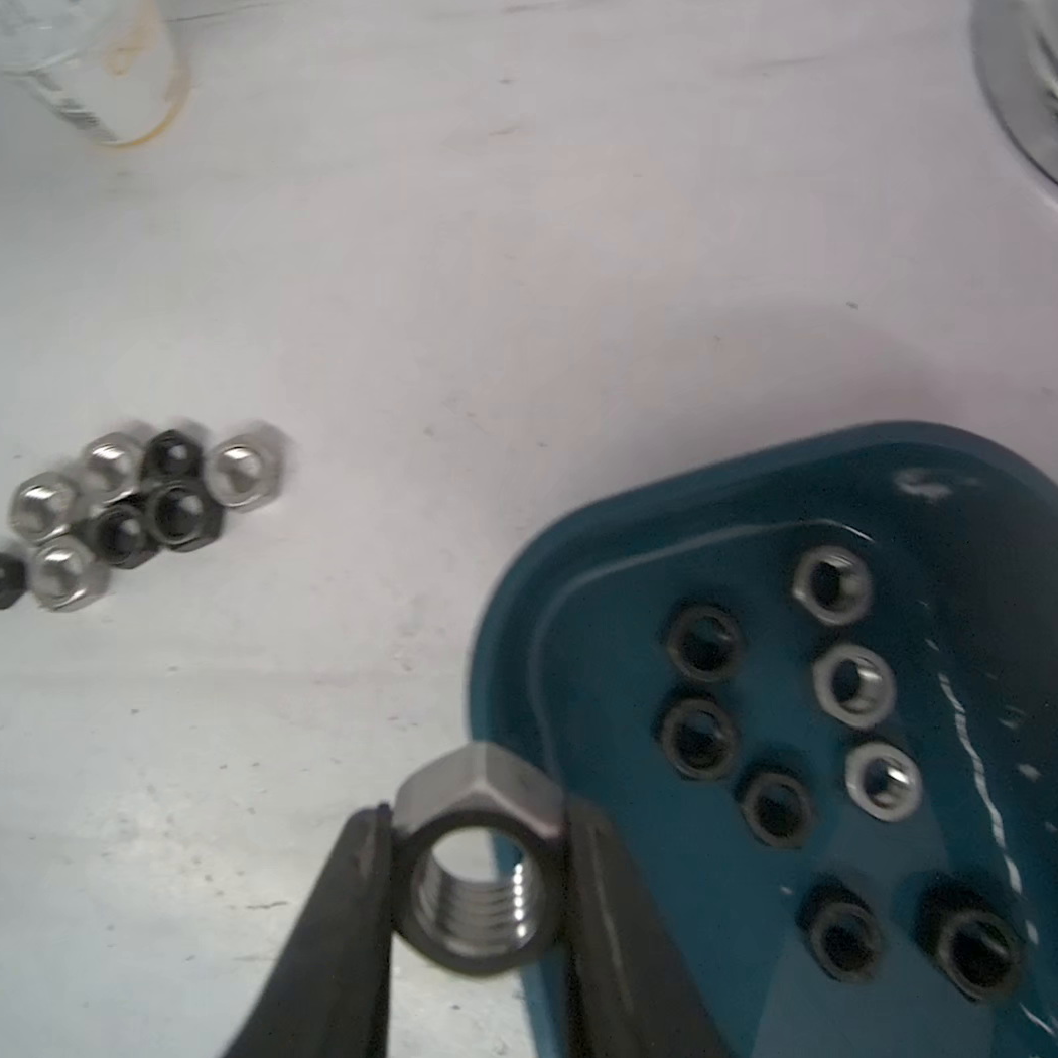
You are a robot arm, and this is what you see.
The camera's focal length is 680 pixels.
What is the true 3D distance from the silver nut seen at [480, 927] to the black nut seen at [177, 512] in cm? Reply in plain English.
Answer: Taking depth into account, the silver nut seen at [480, 927] and the black nut seen at [177, 512] are 20.1 cm apart.
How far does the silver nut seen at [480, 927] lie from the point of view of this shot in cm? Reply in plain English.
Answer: Along the camera's viewing axis, the silver nut seen at [480, 927] is 8.8 cm out.
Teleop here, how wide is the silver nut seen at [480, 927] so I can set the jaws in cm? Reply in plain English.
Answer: The true width of the silver nut seen at [480, 927] is 2.1 cm.
